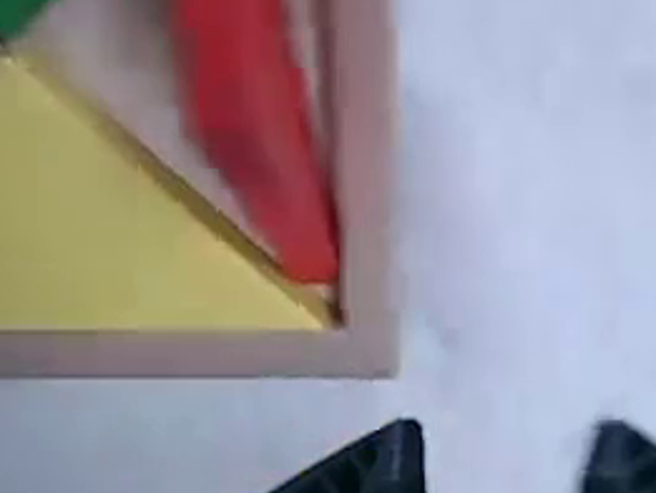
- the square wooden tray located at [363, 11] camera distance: 18.0cm.
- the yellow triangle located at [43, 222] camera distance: 19.9cm.
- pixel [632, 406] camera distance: 20.0cm.
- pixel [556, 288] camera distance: 19.4cm.
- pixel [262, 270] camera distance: 19.6cm.
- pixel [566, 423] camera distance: 20.3cm.
